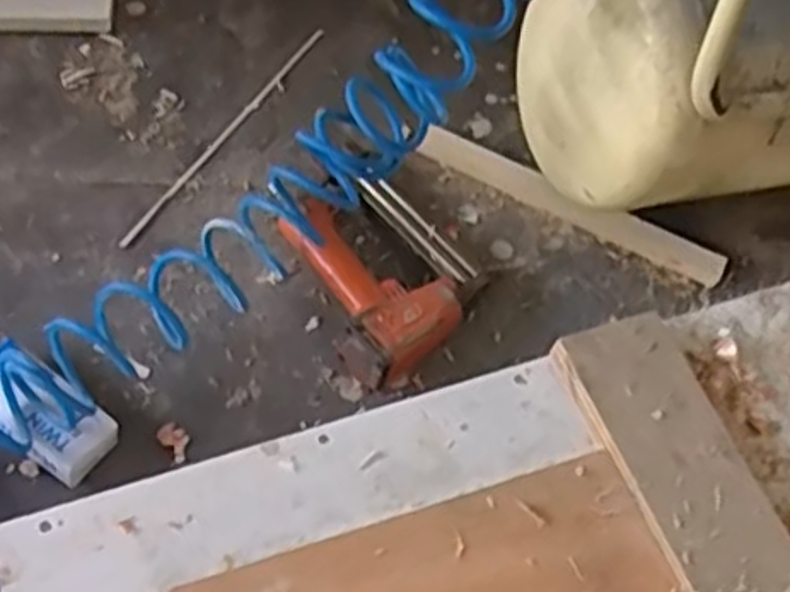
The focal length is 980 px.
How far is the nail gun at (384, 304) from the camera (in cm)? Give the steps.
Edge pixels: (276, 220), (424, 362)
Real size ≈ 18.5 cm
Size in pixels = sqrt((424 - 276)^2 + (362 - 220)^2) = 205 px
Distance = focal length * real size / size in pixels = 980 * 18.5 / 205 = 88.4 cm
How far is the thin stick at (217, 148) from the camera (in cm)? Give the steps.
Edge pixels: (325, 30), (118, 250)
Real size ≈ 31.1 cm
Size in pixels = sqrt((325 - 118)^2 + (250 - 30)^2) = 302 px
Distance = focal length * real size / size in pixels = 980 * 31.1 / 302 = 100.9 cm
